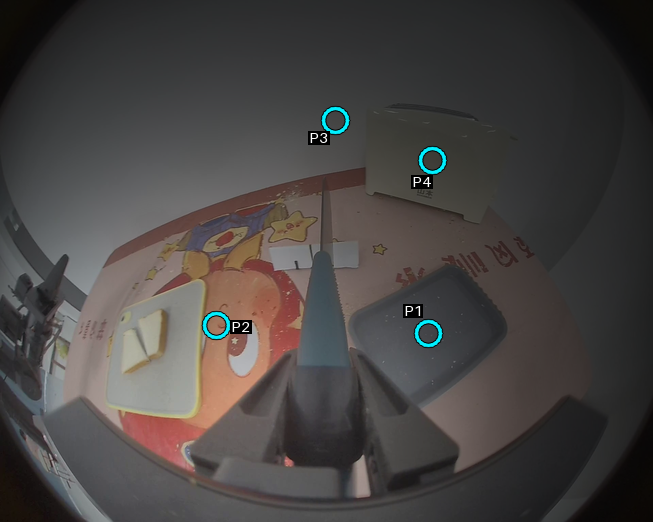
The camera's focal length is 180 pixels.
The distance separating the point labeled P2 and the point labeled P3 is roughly 440 mm.
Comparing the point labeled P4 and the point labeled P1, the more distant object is the point labeled P4.
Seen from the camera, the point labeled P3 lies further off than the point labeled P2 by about 127 mm.
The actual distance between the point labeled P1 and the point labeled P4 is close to 241 mm.
